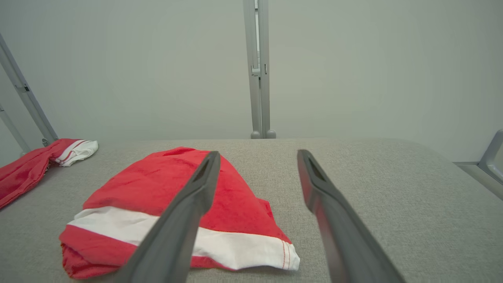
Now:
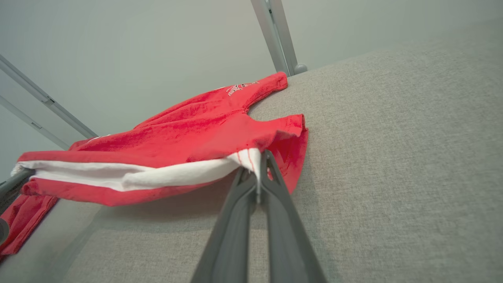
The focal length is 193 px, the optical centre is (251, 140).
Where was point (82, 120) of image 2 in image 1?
[49, 116]
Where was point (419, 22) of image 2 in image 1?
[354, 124]
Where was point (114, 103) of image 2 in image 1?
[94, 111]
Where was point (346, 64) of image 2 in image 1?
[305, 139]
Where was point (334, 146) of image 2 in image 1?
[292, 185]
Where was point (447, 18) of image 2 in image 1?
[371, 125]
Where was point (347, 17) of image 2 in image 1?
[309, 107]
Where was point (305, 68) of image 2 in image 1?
[275, 134]
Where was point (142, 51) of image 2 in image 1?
[147, 79]
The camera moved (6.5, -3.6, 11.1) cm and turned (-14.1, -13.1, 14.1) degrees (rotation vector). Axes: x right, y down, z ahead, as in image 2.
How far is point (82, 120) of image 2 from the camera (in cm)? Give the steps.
In image 1: (49, 116)
Lens distortion: too large to triangulate
Estimated depth ≈ 91.8 cm
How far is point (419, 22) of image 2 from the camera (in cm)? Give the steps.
In image 1: (354, 124)
Lens distortion: too large to triangulate
Estimated depth ≈ 52.0 cm
